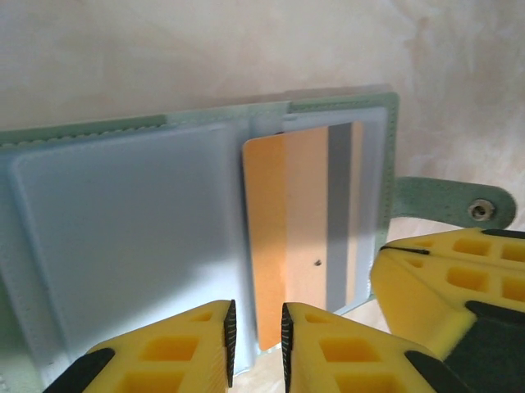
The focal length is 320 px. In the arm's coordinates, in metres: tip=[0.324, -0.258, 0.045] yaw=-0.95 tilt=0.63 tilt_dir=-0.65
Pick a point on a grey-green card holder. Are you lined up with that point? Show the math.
Grey-green card holder: pixel (122, 221)
Going straight down, the gripper lands at: (221, 282)
Gap right in the image ≈ -0.030 m
Gap up in the image ≈ 0.027 m
Image right, in the arm's axes = (cos(yaw), sin(yaw)) = (cos(-0.95), sin(-0.95)) = (0.582, -0.813)
Image up, in the arm's axes = (-sin(yaw), cos(yaw)) = (0.813, 0.582)
Move = gap right × image right + gap up × image up = -0.030 × (0.582, -0.813) + 0.027 × (0.813, 0.582) = (0.004, 0.040) m
Target = tip + move = (0.324, -0.258) + (0.004, 0.040) = (0.328, -0.218) m
Length of the move = √(0.004² + 0.040²) = 0.040 m
Lined up (within 0.02 m)? 0.040 ≥ 0.02, so no
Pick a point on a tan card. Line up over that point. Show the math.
Tan card: pixel (287, 228)
Going straight down, the gripper lands at: (221, 282)
Gap right in the image ≈ 0.026 m
Gap up in the image ≈ 0.014 m
Image right, in the arm's axes = (cos(yaw), sin(yaw)) = (cos(-0.95), sin(-0.95)) = (0.582, -0.813)
Image up, in the arm's axes = (-sin(yaw), cos(yaw)) = (0.813, 0.582)
Move = gap right × image right + gap up × image up = 0.026 × (0.582, -0.813) + 0.014 × (0.813, 0.582) = (0.027, -0.013) m
Target = tip + move = (0.324, -0.258) + (0.027, -0.013) = (0.351, -0.271) m
Length of the move = √(0.027² + (-0.013)²) = 0.030 m
Lined up already (within 0.02 m)? 0.030 ≥ 0.02, so no
